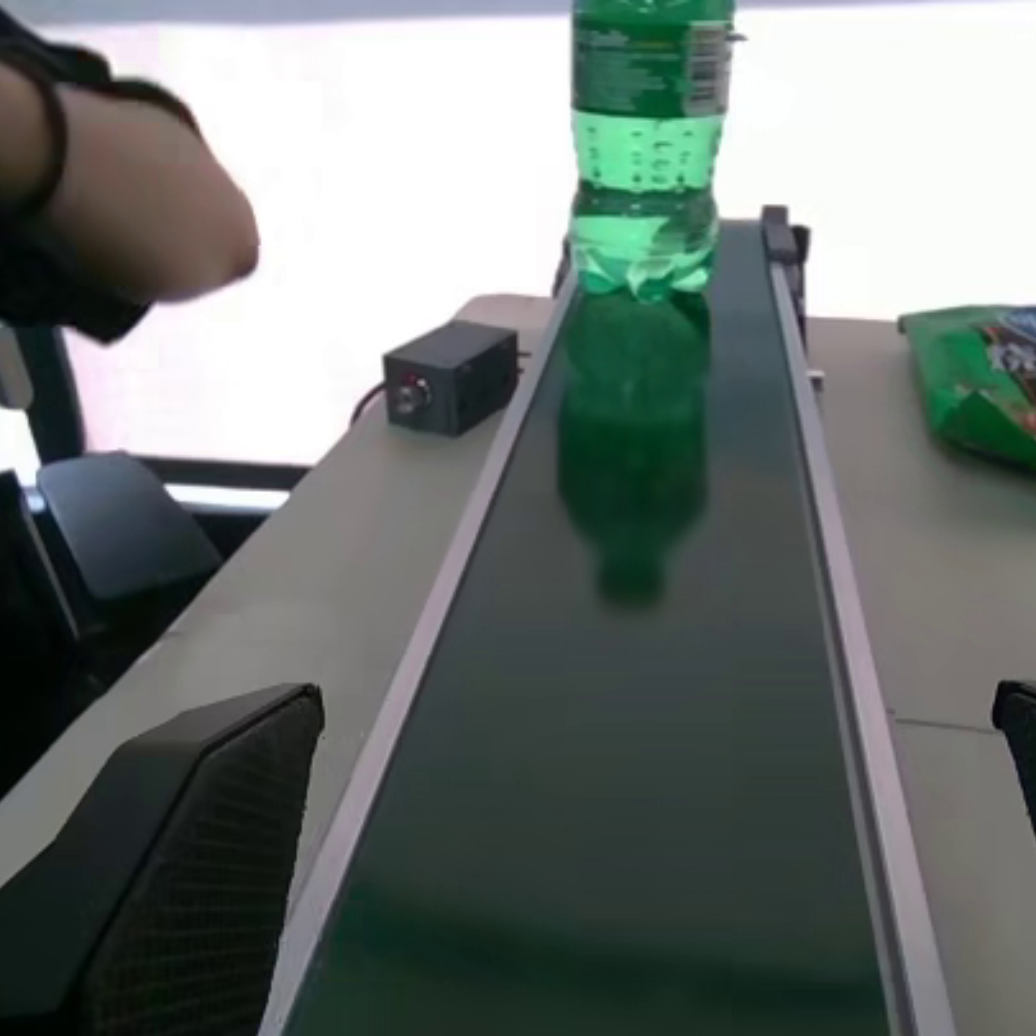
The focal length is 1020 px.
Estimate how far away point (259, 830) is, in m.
0.085
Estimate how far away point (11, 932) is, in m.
0.061
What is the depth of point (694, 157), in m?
0.380
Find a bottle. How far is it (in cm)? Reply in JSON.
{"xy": [651, 57], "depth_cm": 35.1}
